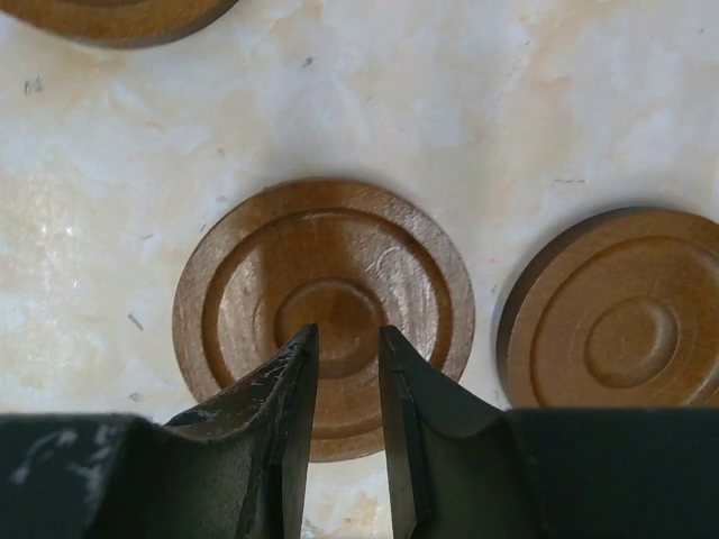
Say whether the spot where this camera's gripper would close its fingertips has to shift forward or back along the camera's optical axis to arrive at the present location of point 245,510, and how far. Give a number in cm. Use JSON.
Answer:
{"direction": "back", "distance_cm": 9.0}

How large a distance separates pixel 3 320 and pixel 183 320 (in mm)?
64

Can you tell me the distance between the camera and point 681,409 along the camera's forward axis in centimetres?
3.5

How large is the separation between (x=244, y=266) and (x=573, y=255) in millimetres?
120

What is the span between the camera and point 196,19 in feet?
0.423

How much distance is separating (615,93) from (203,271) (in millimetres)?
160

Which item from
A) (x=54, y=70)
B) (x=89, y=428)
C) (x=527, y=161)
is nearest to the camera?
(x=89, y=428)

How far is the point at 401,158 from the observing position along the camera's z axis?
156 millimetres

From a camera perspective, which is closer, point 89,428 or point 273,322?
point 89,428

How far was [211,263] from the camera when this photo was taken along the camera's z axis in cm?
15.0

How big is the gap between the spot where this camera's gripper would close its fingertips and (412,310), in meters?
0.029

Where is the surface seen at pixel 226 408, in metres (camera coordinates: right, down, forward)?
(-0.024, 0.024, 0.078)

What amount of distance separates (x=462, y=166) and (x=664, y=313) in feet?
0.337

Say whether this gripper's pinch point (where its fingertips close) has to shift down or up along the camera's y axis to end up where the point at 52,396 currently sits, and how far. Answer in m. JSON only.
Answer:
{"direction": "down", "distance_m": 0.026}

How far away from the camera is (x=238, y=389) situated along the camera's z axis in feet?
0.293

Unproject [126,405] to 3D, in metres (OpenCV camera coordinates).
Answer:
(-0.090, 0.051, 0.168)

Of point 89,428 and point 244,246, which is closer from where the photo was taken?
point 89,428

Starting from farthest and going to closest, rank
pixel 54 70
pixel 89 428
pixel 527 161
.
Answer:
1. pixel 527 161
2. pixel 54 70
3. pixel 89 428

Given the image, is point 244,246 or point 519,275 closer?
point 244,246

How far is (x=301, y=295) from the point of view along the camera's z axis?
0.155m

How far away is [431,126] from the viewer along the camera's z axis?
6.07 inches

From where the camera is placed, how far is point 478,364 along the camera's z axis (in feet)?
0.595

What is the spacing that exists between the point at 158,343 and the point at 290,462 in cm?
10.2

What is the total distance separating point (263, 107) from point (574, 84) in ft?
0.361

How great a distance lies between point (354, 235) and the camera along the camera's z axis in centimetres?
15.2

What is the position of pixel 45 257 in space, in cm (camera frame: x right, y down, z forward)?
(-10.8, -0.5, 15.0)

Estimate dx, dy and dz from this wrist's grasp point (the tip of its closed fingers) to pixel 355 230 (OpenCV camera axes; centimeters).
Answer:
(0.2, -3.5, 0.2)
